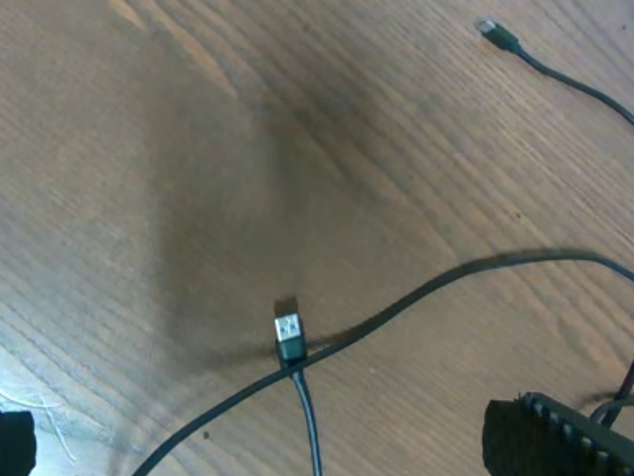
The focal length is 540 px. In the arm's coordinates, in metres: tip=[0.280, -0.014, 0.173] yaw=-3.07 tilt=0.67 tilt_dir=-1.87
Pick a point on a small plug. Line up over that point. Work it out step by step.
Small plug: pixel (504, 40)
Where the gripper would land: (154, 364)
Gap right in the picture ≈ 0.219 m
Gap up in the picture ≈ 0.207 m
Picture right, in the arm's axes = (cos(yaw), sin(yaw)) = (cos(-3.07), sin(-3.07)) = (-0.997, -0.072)
Picture up, in the arm's axes = (-sin(yaw), cos(yaw)) = (0.072, -0.997)
Move = gap right · picture right + gap up · picture up = 0.219 · (-0.997, -0.072) + 0.207 · (0.072, -0.997) = (-0.203, -0.222) m
New position = tip + move = (0.280, -0.014) + (-0.203, -0.222) = (0.077, -0.236) m
Distance to move = √((-0.203)² + (-0.222)²) = 0.301 m
Lined up before moving (within 0.02 m)? 0.301 ≥ 0.02, so no
